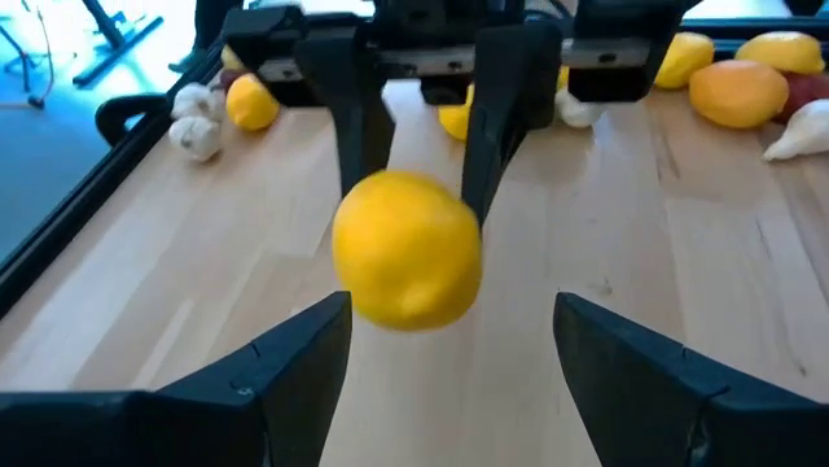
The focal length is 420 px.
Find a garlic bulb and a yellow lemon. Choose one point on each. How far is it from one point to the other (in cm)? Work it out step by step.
Garlic bulb: pixel (805, 140), depth ≈ 35.7 cm
Yellow lemon: pixel (404, 231), depth ≈ 11.8 cm
Offset across the image ≈ 34.6 cm
Depth offset = 35.7 - 11.8 = 23.9 cm
Total distance = sqrt(offset across the image^2 + depth offset^2) = sqrt(34.6^2 + 23.9^2) = 42.1 cm
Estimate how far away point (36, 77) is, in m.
2.381
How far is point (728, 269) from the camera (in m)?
0.310
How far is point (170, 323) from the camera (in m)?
0.326
